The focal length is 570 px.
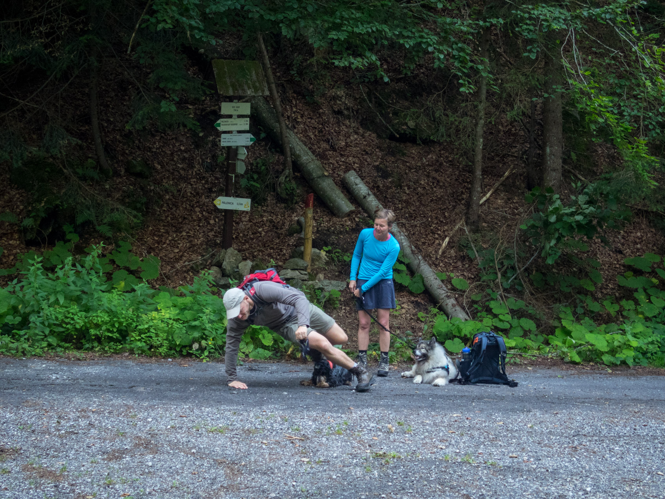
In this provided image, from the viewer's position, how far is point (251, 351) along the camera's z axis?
7683 mm

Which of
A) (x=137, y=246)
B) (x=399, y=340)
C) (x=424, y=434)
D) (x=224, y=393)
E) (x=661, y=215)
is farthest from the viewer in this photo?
(x=661, y=215)

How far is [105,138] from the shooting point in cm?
1179

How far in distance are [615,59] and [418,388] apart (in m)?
8.34

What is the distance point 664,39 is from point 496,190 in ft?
16.3

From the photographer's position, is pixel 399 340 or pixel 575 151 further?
pixel 575 151

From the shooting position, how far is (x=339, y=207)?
11.7 m

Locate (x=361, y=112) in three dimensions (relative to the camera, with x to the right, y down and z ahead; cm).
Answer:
(71, -335, 1399)

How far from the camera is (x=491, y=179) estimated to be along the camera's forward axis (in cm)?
1352

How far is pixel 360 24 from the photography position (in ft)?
26.1

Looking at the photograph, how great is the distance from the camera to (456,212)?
499 inches

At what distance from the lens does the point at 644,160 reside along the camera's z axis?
9.18 metres

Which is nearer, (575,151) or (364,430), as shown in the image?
(364,430)

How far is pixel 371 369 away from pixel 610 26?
8.25 m

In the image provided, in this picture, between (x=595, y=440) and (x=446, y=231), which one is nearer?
(x=595, y=440)

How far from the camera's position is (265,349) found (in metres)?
7.79

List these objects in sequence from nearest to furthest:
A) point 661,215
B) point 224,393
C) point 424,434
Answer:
point 424,434
point 224,393
point 661,215

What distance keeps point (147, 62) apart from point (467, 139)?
21.4 ft

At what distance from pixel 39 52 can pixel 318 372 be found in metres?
7.02

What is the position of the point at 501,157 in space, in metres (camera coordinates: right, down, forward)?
(4.10, -2.23, 13.85)

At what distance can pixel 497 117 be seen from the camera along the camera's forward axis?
558 inches

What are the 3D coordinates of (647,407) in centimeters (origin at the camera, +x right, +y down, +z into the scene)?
(322, 161, 581)

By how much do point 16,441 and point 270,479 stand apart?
1857 mm
